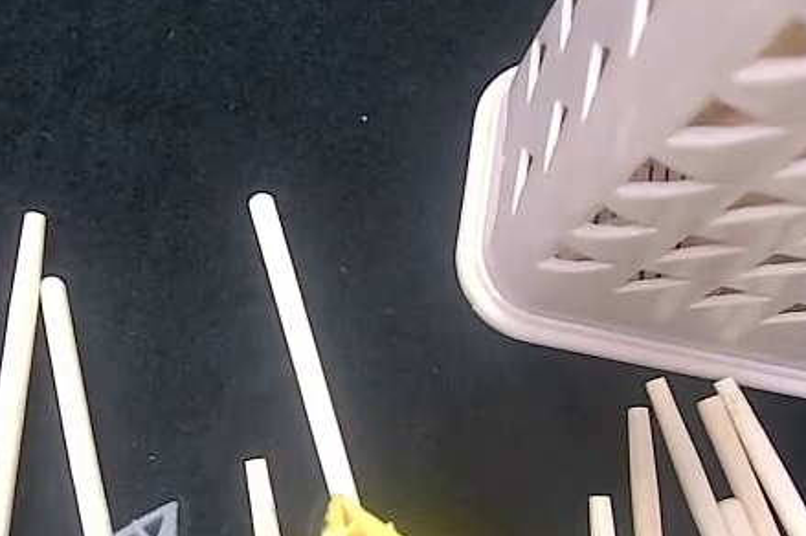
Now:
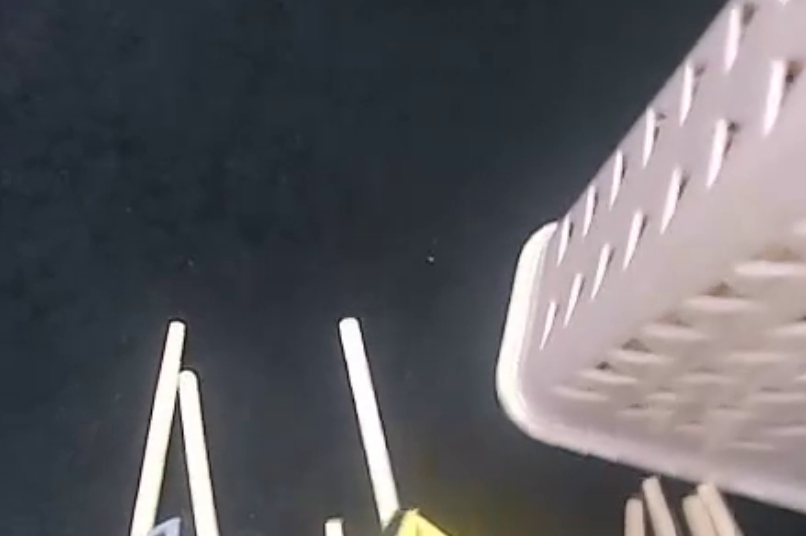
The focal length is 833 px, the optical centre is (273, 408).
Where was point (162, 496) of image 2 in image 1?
[25, 443]
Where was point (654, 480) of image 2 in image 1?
[661, 382]
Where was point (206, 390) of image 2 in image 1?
[77, 299]
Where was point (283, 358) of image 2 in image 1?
[178, 256]
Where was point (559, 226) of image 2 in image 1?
[521, 58]
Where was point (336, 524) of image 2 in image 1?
[260, 466]
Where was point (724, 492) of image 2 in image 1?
[748, 390]
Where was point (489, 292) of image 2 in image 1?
[438, 159]
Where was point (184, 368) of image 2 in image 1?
[46, 274]
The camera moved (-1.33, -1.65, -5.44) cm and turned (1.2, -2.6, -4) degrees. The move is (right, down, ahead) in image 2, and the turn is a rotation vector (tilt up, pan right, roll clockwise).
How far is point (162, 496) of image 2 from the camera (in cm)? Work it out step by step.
Match in image 1: (25, 443)
Lens distortion: small
With the camera's turn undone = (25, 443) rotated by (-1.2, 2.6, 4) degrees = (63, 444)
Parallax in x = 63 - 162 = -99 px
Pixels from centre = 63 - 273 = -210 px
Depth = (focal length * move right - pixels from centre * move ahead) / parallax = (833 * (-1.33) - (-210) * (-5.44)) / (-99) = (-1107.89 - 1142.4) / (-99) = -2250.29 / (-99) = 22.7 cm
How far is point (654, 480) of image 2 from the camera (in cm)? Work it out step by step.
Match in image 1: (661, 382)
Lens distortion: small
With the camera's turn undone = (661, 382) rotated by (-1.2, 2.6, 4) degrees = (708, 428)
Parallax in x = 708 - 654 = 54 px
Pixels from centre = 708 - 273 = 435 px
Depth = (focal length * move right - pixels from centre * move ahead) / parallax = (833 * (-1.33) - 435 * (-5.44)) / 54 = (-1107.89 - (-2366.4)) / 54 = 1258.51 / 54 = 23.3 cm
